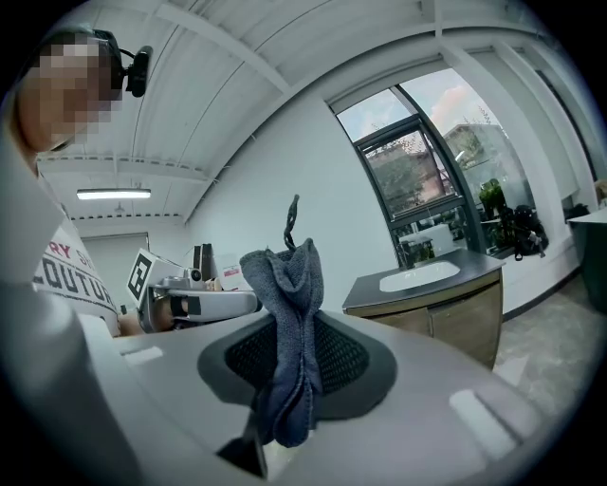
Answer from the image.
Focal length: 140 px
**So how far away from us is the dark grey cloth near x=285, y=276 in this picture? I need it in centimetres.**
9.8 cm

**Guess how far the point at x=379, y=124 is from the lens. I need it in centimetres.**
116.2 cm

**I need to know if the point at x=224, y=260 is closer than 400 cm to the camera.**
yes

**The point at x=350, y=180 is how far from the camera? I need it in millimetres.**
1091 mm

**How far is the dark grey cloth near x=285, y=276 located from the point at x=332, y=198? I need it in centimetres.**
119.2 cm

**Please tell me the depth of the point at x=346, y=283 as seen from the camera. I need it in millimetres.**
1170 mm

